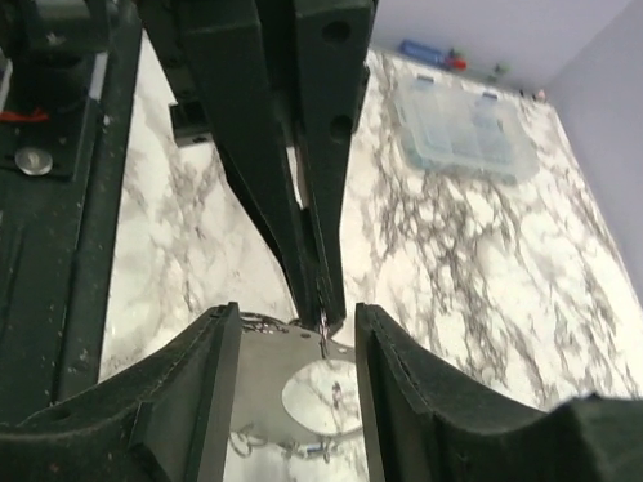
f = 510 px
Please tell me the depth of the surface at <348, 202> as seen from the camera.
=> 0.596 m.
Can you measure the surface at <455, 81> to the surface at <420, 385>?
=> 0.818 m.
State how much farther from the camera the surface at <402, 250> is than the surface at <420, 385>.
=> 0.508 m.
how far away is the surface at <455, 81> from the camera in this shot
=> 0.824 m.
